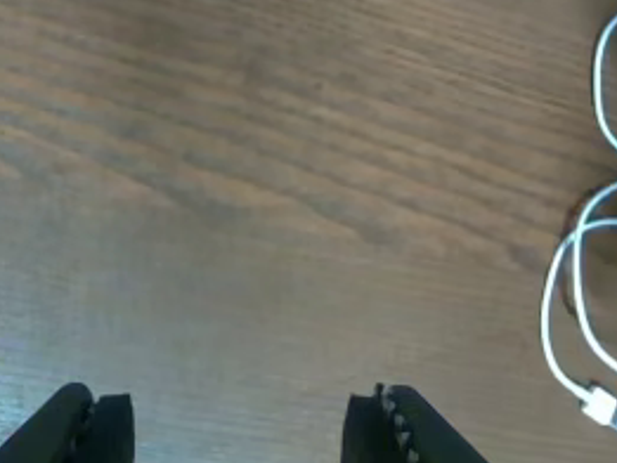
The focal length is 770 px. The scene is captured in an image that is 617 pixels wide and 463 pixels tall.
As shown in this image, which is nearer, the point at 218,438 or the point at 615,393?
the point at 218,438

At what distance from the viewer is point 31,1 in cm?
33.2

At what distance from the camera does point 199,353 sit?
353mm

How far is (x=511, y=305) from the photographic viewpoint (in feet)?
1.317

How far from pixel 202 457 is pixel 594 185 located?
0.800ft

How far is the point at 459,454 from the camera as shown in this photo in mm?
79

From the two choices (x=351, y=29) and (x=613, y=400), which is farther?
(x=613, y=400)

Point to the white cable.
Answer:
[547, 322]

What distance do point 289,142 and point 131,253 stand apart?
91 mm

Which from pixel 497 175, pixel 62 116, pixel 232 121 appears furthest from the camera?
pixel 497 175

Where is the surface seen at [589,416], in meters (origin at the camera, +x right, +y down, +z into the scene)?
(0.141, 0.093, 0.413)

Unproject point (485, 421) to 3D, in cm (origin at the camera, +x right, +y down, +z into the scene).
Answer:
(8.5, 9.2, 39.6)

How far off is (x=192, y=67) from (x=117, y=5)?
0.045m

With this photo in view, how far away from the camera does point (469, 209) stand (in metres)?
0.396

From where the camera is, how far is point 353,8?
0.380m

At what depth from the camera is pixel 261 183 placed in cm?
36.3

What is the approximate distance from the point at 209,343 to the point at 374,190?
109mm

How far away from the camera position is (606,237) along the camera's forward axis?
420mm
